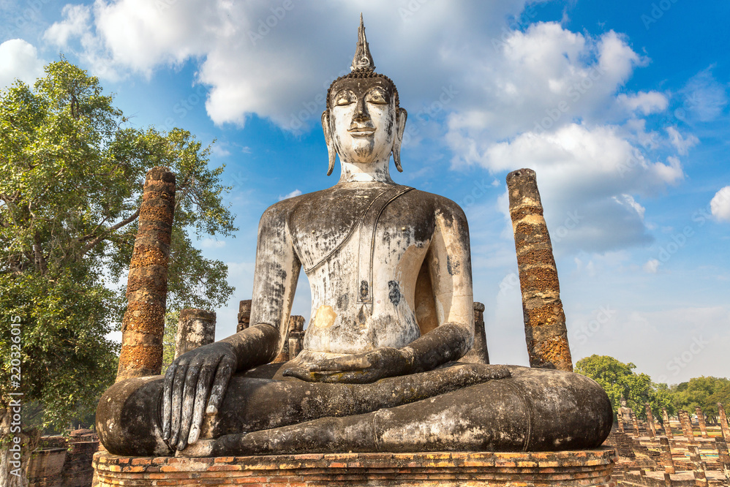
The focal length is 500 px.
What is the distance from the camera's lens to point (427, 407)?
3.07m

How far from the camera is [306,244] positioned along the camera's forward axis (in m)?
4.45

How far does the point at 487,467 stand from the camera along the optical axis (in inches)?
109

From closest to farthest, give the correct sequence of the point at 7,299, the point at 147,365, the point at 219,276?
the point at 147,365 < the point at 7,299 < the point at 219,276

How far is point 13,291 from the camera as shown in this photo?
10.4 metres

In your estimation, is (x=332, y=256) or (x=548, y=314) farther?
(x=548, y=314)

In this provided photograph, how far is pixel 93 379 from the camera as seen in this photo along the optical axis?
1169cm

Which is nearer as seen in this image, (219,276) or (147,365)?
(147,365)

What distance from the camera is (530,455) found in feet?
9.15

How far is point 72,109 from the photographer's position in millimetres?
14434

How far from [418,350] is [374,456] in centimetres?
94

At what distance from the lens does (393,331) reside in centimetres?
402

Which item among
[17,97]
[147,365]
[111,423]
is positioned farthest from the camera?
[17,97]

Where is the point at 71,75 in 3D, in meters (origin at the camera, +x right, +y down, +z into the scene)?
(-8.33, -4.76, 14.09)

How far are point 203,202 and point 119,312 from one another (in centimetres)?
550

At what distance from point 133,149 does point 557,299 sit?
1244 centimetres

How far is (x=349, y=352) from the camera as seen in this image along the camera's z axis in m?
3.93

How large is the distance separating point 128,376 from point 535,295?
6.85 metres

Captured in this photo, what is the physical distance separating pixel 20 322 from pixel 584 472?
11.3 meters

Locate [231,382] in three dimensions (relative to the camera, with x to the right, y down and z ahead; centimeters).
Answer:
(-85, 89, 317)

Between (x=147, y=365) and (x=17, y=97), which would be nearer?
(x=147, y=365)

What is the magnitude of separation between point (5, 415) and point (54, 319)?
2.85 metres

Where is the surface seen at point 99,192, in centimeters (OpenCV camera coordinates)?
(-719, -137, 1343)
